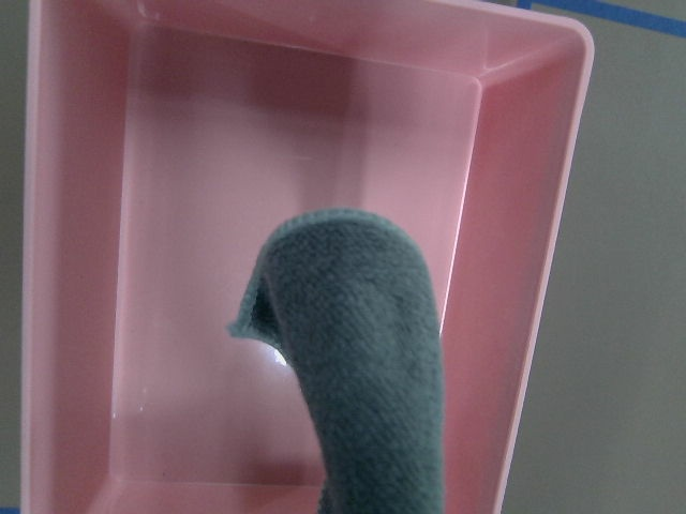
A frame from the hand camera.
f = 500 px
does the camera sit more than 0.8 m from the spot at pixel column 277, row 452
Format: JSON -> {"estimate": false}
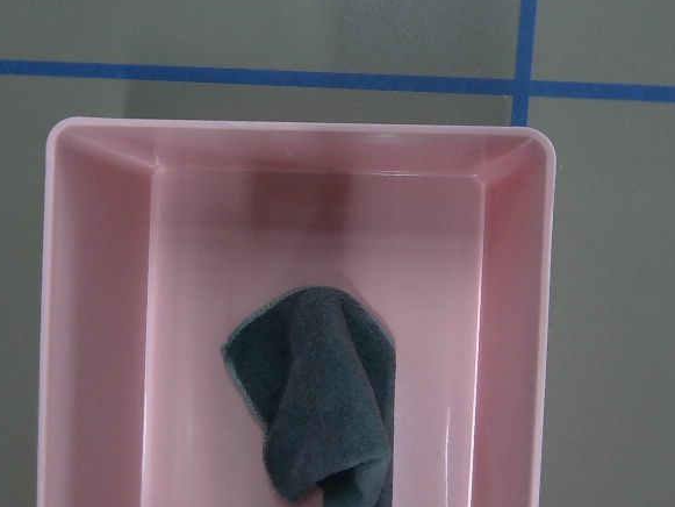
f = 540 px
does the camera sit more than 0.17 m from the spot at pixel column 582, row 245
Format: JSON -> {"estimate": true}
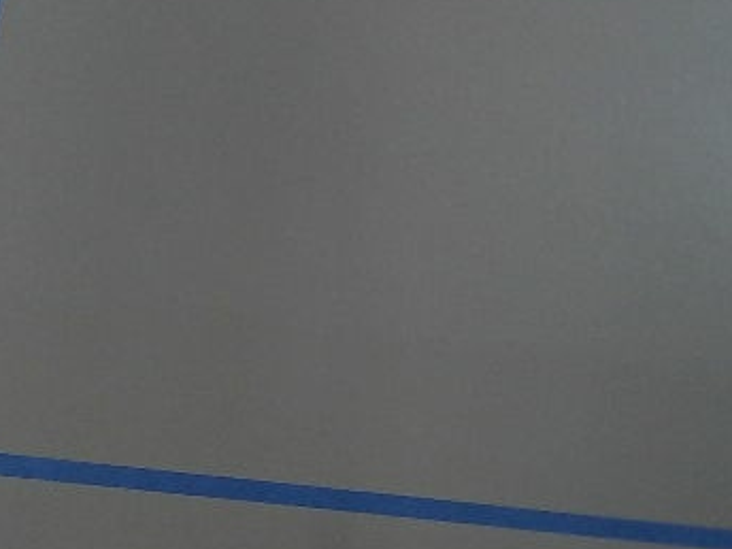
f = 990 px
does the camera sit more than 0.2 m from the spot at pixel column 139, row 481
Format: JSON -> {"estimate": true}
